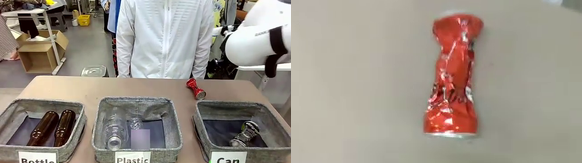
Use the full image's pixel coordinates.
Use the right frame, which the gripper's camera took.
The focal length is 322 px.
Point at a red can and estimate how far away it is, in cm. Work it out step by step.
Location: (453, 75)
Opposite edges: (450, 136), (456, 14)
Apparent span = sqrt((456 - 450)^2 + (136 - 14)^2) = 122 px
Real span ≈ 11.5 cm
Distance = focal length * real span / apparent span = 322 * 11.5 / 122 = 30.4 cm
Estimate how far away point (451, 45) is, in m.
0.295
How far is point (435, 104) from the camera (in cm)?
29.0
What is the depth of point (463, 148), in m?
0.332
